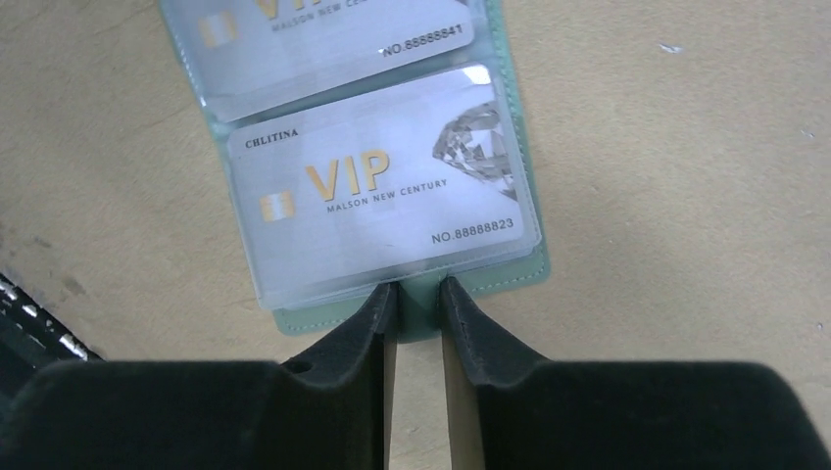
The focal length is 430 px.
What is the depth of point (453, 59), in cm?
13.2
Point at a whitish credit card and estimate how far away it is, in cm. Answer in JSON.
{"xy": [376, 190], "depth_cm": 13.7}
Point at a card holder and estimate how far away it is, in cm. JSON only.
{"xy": [405, 115], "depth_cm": 13.3}
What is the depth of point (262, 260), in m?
0.143
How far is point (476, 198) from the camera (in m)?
0.135
